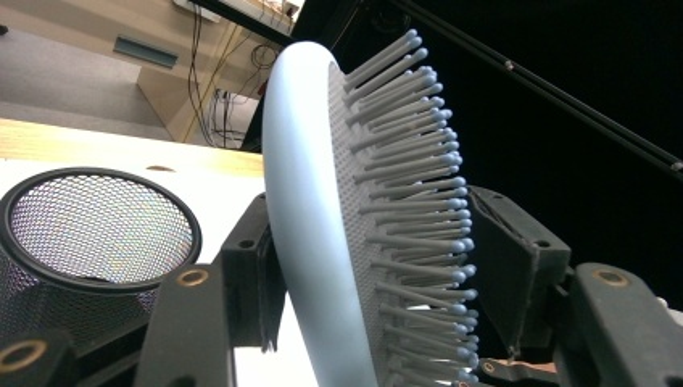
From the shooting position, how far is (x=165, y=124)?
65.64 inches

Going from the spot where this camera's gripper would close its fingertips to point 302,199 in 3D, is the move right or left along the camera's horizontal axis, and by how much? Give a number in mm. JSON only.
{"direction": "left", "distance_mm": 18}

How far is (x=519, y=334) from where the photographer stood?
8.4 centimetres

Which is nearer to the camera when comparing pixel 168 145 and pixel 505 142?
pixel 168 145

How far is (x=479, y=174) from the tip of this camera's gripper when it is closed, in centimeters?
111.5

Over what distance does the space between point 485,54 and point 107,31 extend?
49.27 inches

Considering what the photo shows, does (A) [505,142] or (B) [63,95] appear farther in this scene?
(B) [63,95]

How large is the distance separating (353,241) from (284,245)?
0.015 meters

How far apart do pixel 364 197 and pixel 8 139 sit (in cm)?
40.9

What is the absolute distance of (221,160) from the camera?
522mm

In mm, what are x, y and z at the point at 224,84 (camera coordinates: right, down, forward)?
(-525, -486, 1556)

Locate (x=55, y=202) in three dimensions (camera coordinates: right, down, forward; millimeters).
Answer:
(-147, 4, 178)

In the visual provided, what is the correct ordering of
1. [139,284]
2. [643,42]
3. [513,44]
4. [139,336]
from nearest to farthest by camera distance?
[139,336] → [139,284] → [643,42] → [513,44]

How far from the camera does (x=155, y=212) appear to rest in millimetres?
214

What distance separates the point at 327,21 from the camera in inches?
51.30

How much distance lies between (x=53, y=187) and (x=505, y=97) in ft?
3.742

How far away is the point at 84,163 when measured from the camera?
352mm

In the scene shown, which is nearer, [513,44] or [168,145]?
[168,145]

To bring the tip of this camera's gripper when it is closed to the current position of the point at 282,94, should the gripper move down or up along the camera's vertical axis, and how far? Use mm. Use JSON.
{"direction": "up", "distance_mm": 29}

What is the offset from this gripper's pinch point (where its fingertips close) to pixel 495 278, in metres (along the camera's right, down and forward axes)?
(0.031, 0.015, -0.022)

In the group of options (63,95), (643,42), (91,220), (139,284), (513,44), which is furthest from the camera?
(63,95)

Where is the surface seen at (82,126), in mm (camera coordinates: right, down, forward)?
(-1009, -261, 1348)

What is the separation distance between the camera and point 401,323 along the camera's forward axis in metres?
0.083

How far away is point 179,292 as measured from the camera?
0.067 metres

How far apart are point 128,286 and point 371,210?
0.132 m

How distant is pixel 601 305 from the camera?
0.206 ft
